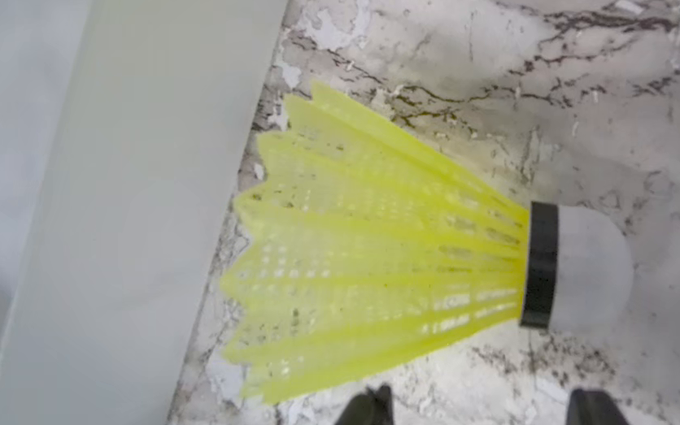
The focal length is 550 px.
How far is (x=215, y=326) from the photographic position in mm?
188

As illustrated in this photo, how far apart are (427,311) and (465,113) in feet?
0.170

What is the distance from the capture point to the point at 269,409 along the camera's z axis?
18.0cm

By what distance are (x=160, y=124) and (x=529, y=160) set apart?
92mm

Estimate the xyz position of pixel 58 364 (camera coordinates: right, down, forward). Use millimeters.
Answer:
(-64, 32, 157)

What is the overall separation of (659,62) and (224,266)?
13.6 centimetres

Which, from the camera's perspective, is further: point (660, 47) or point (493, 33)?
point (493, 33)

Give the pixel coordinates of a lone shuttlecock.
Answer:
[380,250]

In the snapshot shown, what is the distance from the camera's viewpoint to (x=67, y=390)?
163 mm

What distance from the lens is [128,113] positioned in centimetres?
13.9

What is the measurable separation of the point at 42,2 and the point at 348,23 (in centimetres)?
12.4

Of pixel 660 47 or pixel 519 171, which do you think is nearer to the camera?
pixel 660 47

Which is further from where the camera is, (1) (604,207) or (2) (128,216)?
(2) (128,216)

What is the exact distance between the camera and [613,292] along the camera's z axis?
0.117 meters

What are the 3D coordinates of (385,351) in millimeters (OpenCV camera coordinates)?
(10, 25, 114)

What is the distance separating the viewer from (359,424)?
3.58 inches

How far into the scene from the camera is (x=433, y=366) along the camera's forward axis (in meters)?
0.150

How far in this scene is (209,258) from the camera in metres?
0.185
